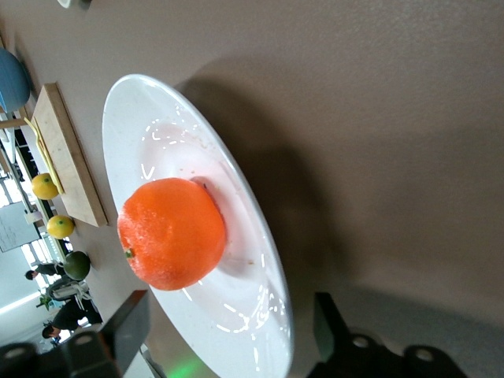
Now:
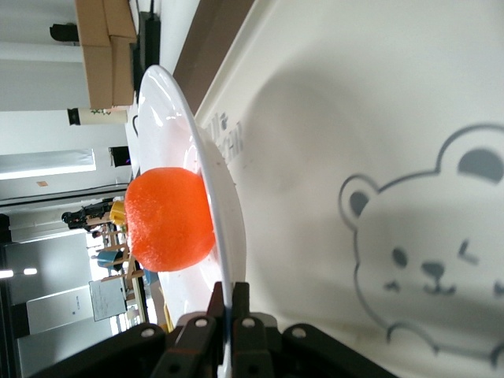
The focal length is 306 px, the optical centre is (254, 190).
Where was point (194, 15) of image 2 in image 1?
out of view
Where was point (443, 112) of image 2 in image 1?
out of view
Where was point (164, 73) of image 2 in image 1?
moved
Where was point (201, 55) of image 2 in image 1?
out of view
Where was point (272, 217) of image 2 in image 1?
out of view
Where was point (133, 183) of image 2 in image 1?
moved
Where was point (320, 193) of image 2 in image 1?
out of view
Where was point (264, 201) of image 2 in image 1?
out of view
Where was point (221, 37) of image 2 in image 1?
out of view
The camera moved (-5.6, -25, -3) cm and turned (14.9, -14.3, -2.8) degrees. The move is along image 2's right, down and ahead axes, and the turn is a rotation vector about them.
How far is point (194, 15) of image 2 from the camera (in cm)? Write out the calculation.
Same point in image 1: out of view, so can't triangulate
Depth ≈ 35.8 cm
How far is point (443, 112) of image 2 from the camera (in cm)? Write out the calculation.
Same point in image 1: out of view, so can't triangulate
Depth ≈ 12.3 cm
